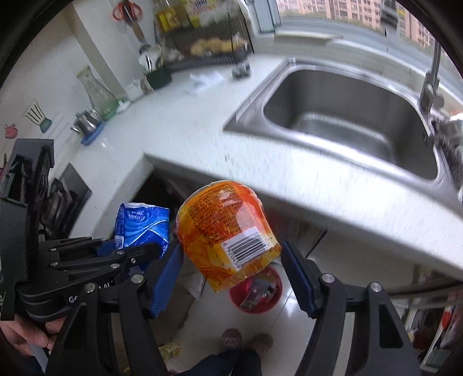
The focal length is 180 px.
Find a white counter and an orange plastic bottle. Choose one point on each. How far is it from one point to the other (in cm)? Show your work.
White counter: at (179, 127), depth ≈ 32.5 cm
Orange plastic bottle: at (226, 228), depth ≈ 9.9 cm
Offset in the image plane ≈ 19.1 cm
Depth offset = 32.5 − 9.9 = 22.6 cm
Total distance = √(offset in the image plane² + depth offset²) = √(19.1² + 22.6²) = 29.6 cm
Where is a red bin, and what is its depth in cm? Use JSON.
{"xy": [256, 292], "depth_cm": 72.8}
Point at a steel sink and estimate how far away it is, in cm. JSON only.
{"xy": [347, 116], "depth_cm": 42.9}
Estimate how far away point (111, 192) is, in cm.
29.4
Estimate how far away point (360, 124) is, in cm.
42.1
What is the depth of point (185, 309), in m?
0.782
